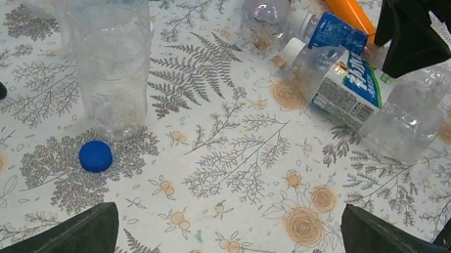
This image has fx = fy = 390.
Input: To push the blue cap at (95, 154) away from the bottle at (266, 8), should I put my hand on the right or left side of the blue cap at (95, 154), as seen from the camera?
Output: right
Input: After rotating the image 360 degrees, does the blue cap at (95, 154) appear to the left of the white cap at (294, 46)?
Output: yes
